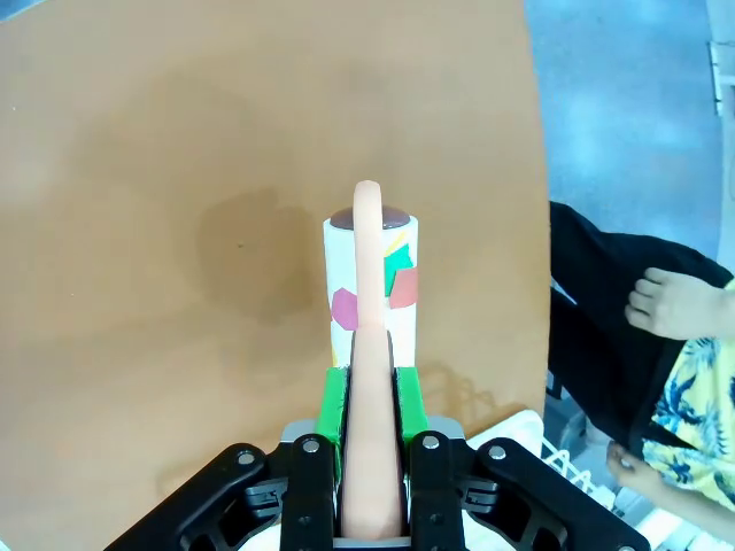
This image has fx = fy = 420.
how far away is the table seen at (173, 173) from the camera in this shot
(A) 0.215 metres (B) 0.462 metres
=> (A)
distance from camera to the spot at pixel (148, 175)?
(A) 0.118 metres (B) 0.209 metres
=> (B)
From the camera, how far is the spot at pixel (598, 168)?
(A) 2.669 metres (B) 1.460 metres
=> (B)
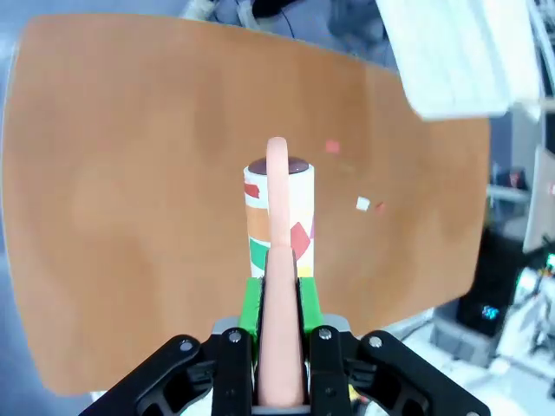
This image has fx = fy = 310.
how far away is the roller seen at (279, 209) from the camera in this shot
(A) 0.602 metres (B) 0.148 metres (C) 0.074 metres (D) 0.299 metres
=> (B)
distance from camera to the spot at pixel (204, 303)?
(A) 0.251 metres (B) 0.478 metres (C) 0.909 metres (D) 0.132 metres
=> (B)
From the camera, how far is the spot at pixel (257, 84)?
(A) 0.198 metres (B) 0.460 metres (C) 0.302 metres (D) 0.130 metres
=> (B)
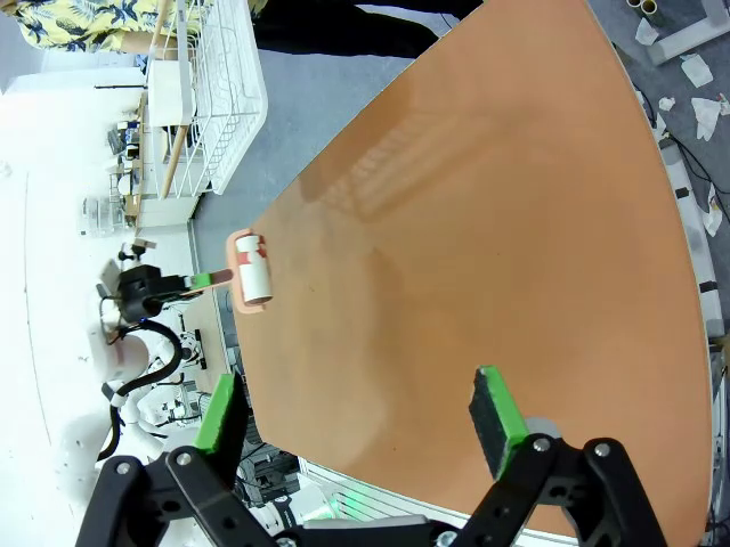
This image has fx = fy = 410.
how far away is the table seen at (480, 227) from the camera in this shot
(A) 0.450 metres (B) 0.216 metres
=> (A)
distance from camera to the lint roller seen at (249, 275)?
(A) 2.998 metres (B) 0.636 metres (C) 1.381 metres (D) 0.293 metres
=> (B)
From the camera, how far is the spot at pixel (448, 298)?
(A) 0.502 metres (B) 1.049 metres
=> (A)
